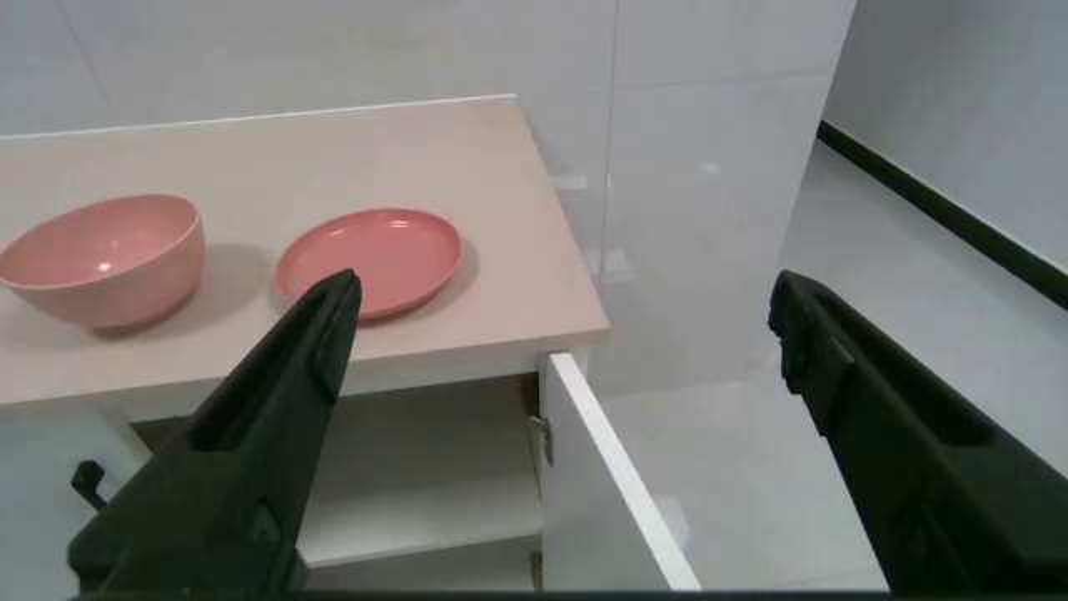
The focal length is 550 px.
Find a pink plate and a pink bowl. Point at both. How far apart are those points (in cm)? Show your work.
Pink plate: pixel (369, 261), depth ≈ 53.0 cm
Pink bowl: pixel (102, 259), depth ≈ 50.1 cm
Difference in the image plane ≈ 24.0 cm
Depth difference = 53.0 - 50.1 = 2.9 cm
Straight-line distance = sqrt(difference in the image plane^2 + depth difference^2) = sqrt(24.0^2 + 2.9^2) = 24.2 cm
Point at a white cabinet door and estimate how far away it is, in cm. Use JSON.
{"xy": [609, 484], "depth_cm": 37.7}
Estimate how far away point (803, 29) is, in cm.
90.5
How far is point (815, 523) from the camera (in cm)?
106.7
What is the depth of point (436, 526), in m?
0.701
